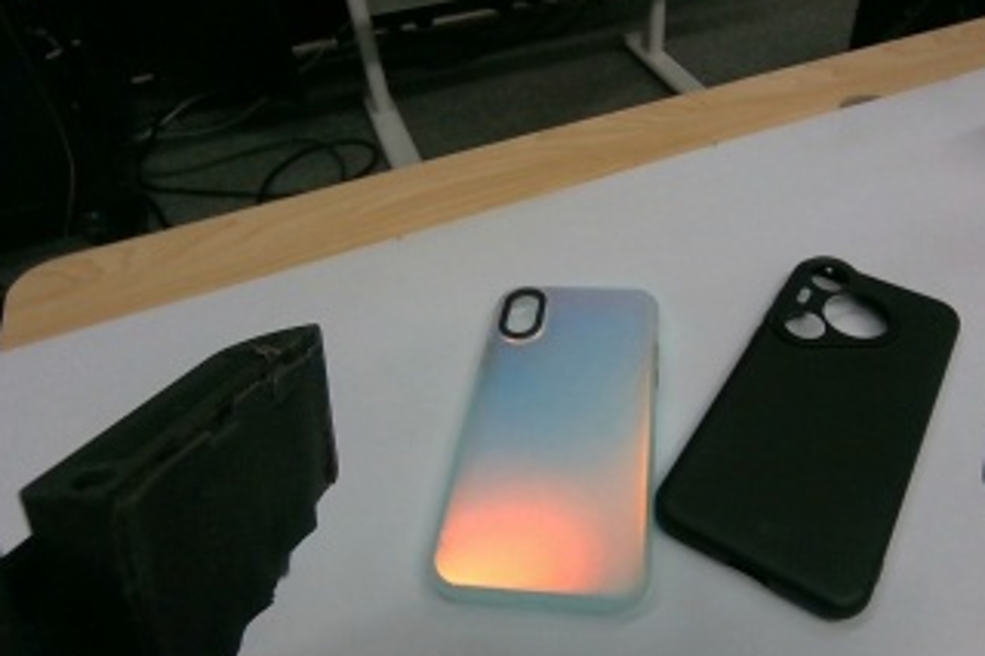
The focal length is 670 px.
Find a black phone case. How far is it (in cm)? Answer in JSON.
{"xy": [817, 429], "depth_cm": 25.6}
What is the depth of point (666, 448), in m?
0.27
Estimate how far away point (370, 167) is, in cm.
153.8
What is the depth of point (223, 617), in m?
0.07
